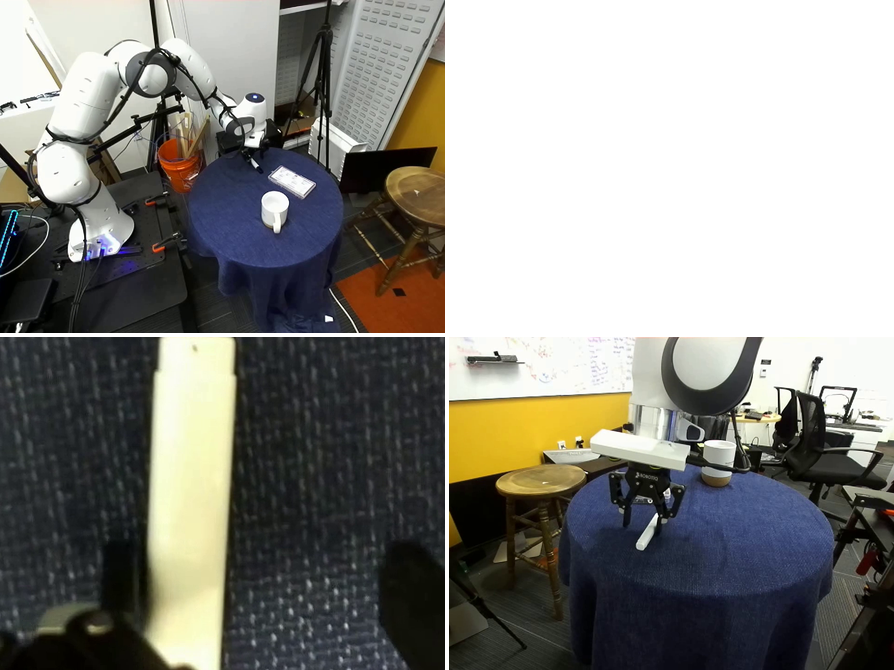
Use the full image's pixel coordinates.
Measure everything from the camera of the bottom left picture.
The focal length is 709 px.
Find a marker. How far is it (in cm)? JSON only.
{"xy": [192, 490], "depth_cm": 14.5}
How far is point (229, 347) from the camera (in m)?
0.14
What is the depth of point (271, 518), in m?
0.16
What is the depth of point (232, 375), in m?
0.14
